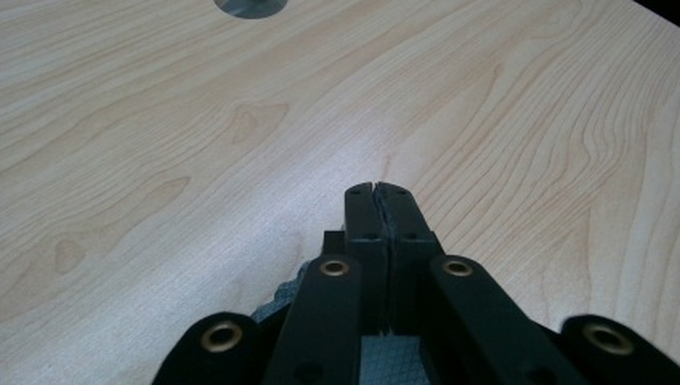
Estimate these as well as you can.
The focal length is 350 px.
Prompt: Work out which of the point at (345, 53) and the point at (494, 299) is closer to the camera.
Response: the point at (494, 299)

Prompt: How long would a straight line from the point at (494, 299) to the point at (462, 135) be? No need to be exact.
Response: 154 millimeters

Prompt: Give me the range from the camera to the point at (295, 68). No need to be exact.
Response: 211 millimeters

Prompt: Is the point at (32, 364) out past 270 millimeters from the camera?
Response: no

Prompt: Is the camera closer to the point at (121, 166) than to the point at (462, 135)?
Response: yes

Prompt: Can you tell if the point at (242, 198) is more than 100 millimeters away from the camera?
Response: yes

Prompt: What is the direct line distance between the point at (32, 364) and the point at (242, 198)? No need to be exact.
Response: 99 millimeters

